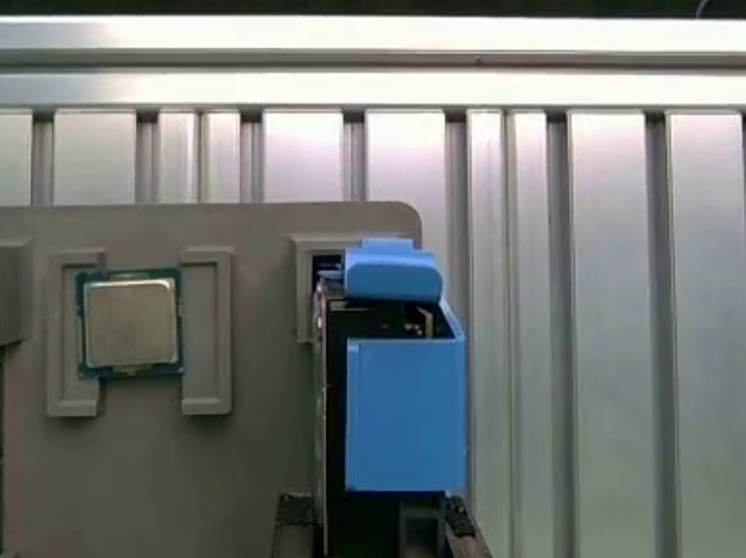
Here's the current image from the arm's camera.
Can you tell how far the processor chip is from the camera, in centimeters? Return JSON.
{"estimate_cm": 26.5}
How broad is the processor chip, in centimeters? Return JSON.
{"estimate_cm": 3.4}
